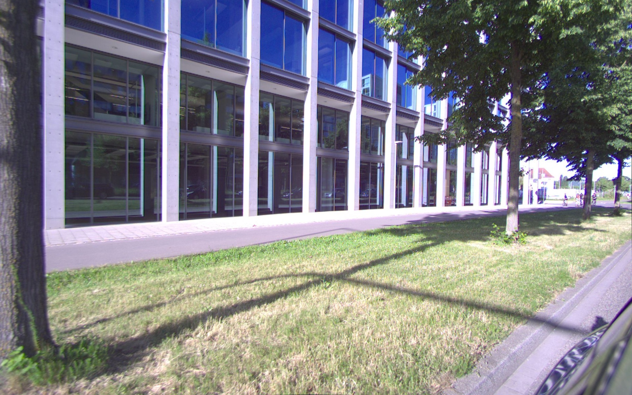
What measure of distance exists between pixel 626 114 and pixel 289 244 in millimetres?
15398

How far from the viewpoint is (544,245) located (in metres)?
8.38

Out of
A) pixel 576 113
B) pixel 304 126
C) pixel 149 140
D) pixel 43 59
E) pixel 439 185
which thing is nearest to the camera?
pixel 43 59

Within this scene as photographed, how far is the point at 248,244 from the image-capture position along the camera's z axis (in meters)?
8.62

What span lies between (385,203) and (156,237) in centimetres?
1681

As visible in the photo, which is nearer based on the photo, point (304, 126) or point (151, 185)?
point (151, 185)

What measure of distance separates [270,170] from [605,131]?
677 inches

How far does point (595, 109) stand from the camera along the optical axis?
43.9 feet

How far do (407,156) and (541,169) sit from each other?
2973 centimetres

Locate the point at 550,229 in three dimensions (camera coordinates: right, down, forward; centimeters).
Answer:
(842, 123, 1154)

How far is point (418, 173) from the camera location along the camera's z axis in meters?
25.4

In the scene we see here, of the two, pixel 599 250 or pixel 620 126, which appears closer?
pixel 599 250

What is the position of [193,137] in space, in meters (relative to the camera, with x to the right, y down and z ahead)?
(-5.64, -2.56, 15.55)

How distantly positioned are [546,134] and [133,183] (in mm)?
19023

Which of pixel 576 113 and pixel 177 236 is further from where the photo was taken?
pixel 576 113

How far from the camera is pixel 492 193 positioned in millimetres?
35340

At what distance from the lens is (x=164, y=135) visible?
13.3 meters

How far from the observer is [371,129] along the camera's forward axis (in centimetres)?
2443

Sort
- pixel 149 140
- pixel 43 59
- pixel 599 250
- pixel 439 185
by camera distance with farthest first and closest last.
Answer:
pixel 439 185 → pixel 149 140 → pixel 599 250 → pixel 43 59

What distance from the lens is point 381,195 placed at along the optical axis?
92.2 ft

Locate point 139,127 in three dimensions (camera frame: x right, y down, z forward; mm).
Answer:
(-7403, -2756, 14036)

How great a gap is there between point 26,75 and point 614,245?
11.5 m

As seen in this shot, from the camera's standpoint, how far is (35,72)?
216 centimetres
